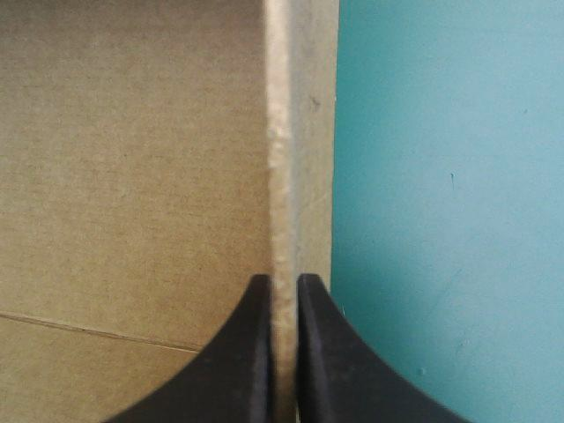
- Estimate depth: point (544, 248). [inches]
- 14.0 in
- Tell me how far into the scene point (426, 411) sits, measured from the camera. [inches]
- 2.5 in
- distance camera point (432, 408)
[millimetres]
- 64 mm
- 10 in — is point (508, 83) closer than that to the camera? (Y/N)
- N
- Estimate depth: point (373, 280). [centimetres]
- 39.0 cm
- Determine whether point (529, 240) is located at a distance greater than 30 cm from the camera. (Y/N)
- Y
